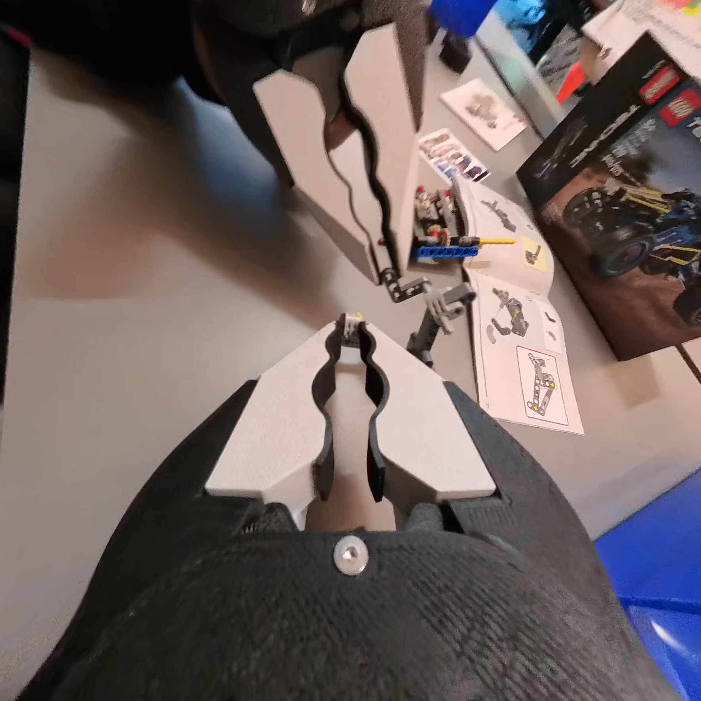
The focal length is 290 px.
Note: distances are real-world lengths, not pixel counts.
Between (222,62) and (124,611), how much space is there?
0.178 metres

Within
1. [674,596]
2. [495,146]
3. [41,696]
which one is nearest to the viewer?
[41,696]

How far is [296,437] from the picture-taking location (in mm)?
75

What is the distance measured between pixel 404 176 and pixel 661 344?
0.295 metres

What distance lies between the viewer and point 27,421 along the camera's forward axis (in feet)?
0.388

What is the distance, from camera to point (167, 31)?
179 mm

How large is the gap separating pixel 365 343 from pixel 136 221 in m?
0.153

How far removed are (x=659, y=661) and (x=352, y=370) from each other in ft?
0.588

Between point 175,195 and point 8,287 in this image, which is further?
point 175,195

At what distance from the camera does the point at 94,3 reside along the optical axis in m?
0.169

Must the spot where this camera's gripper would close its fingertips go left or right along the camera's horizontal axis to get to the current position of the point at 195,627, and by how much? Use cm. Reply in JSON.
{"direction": "left", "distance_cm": 2.2}

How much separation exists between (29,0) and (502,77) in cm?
63.0

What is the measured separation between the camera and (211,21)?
119 millimetres

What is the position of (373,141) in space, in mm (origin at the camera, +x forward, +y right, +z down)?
(134, 10, -96)

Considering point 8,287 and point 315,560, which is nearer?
point 315,560

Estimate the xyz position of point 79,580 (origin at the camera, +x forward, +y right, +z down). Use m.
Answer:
(0.107, -0.098, 0.084)

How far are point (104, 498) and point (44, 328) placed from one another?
0.266ft

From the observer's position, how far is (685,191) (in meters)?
0.241

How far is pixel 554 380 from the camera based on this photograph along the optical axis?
0.805 ft

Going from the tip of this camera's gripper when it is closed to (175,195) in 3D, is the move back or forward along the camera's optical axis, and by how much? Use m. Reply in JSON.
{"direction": "forward", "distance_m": 0.030}

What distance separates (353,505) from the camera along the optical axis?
151mm

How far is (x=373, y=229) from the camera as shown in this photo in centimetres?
24.0

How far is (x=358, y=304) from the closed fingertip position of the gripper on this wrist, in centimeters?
5.4

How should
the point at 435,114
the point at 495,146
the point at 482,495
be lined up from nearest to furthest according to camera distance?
the point at 482,495 < the point at 435,114 < the point at 495,146

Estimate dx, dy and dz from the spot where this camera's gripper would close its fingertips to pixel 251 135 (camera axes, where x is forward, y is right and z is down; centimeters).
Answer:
(-2.3, -4.4, -8.1)

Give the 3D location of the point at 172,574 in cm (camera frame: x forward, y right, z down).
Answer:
(4.7, -2.9, 3.6)
